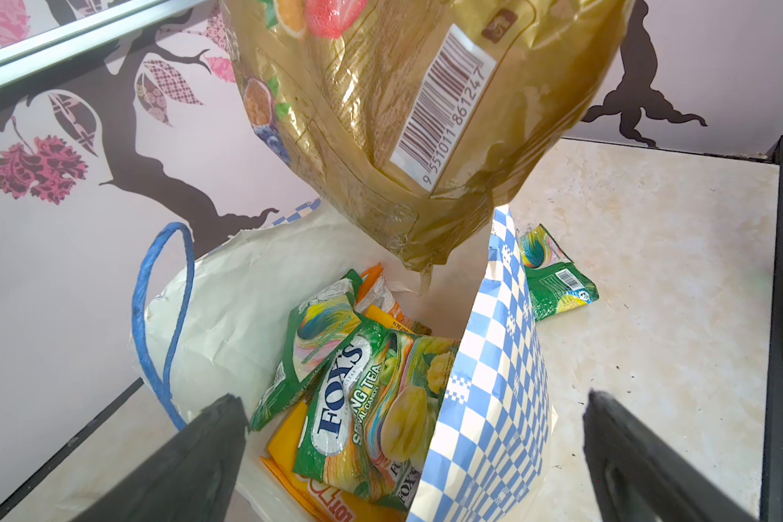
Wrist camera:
<question>If the gripper were directly over the yellow-orange packet at (339, 508) but should be over the green packet at (562, 288), which way should it shift to correct the error, left or right? Format: JSON</question>
<answer>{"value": "right"}</answer>
<question>If you reflected this image in a mirror held along its bottom edge, would the reflection show the yellow-orange packet at (339, 508) to the right or left of the green packet at (562, 288)? Format: JSON</question>
<answer>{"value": "left"}</answer>
<question>In a Cartesian frame with y pointing up over the image, would subtracting the y of the yellow-orange packet at (339, 508) from the y of the green packet at (562, 288) give a negative or positive number? Format: JSON</question>
<answer>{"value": "positive"}</answer>
